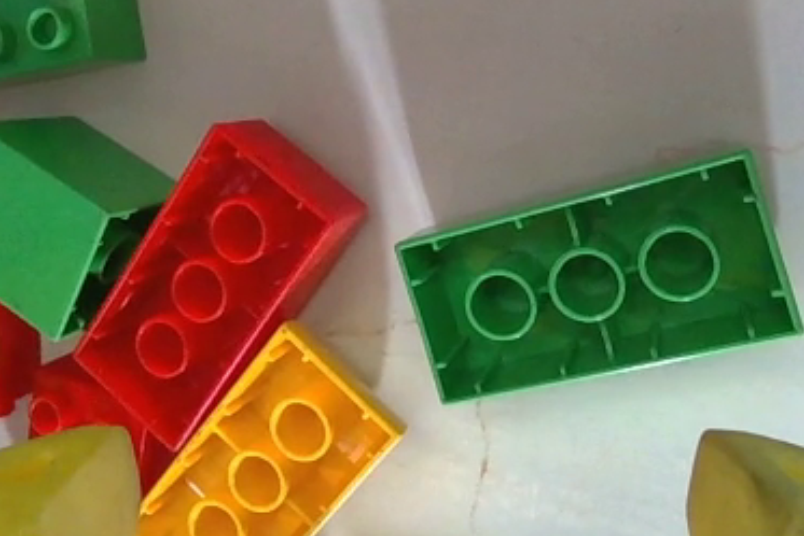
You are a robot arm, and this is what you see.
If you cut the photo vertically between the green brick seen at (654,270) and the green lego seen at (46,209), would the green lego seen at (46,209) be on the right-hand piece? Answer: No
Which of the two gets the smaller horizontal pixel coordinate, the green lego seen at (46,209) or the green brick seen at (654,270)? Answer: The green lego
